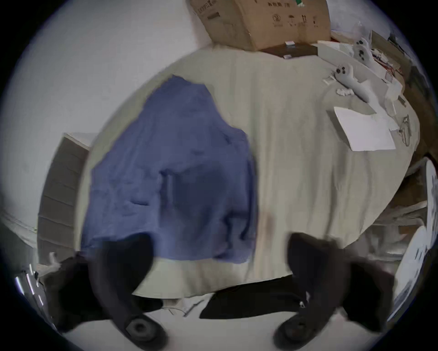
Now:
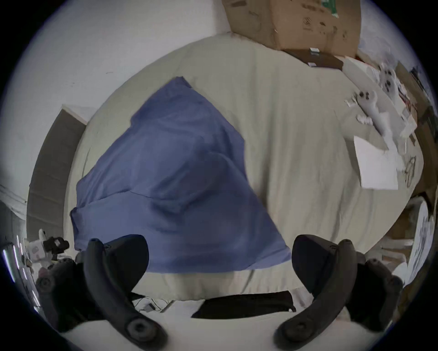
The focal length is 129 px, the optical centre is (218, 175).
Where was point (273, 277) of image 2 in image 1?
[276, 261]
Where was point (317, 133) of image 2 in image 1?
[299, 113]
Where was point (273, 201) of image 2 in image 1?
[263, 181]
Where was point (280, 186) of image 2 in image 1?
[268, 166]
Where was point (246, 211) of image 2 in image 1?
[238, 195]
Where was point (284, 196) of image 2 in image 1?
[274, 175]
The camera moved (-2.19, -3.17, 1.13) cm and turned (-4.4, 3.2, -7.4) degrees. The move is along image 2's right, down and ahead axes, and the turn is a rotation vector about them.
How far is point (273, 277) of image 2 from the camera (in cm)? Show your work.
Match in image 1: (276, 261)
Lens distortion: too large to triangulate
Estimated depth ~ 12.4 cm
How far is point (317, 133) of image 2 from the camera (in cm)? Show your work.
Match in image 1: (299, 113)
Lens distortion: too large to triangulate
Estimated depth ~ 16.7 cm
